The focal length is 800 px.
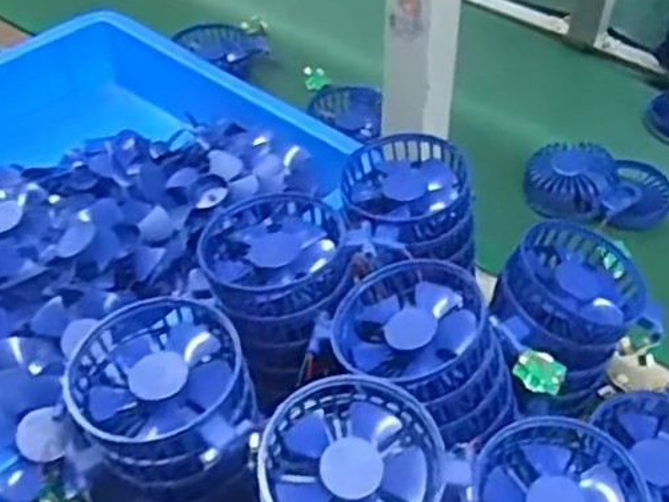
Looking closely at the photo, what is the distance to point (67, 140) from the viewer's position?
2.538 feet

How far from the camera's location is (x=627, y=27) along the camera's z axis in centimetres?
105.9

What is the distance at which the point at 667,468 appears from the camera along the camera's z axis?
471 millimetres

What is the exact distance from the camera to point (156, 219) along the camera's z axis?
0.598 meters

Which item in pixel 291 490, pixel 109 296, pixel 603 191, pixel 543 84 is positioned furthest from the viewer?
pixel 543 84

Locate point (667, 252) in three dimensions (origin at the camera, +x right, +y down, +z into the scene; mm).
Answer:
(326, 1, 762)

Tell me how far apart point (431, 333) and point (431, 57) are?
197mm

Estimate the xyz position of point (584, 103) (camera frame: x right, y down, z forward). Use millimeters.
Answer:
(275, -163, 858)

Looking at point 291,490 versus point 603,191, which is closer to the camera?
point 291,490

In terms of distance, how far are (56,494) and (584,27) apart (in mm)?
758

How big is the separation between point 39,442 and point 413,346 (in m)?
0.216

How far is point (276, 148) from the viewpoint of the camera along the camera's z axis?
0.634 metres

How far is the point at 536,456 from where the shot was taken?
43.2 cm

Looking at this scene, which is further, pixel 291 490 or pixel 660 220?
pixel 660 220

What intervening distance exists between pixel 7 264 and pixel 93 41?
26.8 cm

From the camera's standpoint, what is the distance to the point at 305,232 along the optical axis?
508 millimetres

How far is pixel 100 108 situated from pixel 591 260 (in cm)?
48.9

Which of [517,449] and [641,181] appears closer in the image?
[517,449]

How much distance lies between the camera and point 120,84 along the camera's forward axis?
0.787m

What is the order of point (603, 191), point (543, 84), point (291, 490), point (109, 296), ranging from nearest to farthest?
point (291, 490), point (109, 296), point (603, 191), point (543, 84)

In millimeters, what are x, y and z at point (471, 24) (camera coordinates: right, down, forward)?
(163, -270, 941)

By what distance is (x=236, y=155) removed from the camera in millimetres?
630

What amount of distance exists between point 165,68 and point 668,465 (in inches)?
22.29
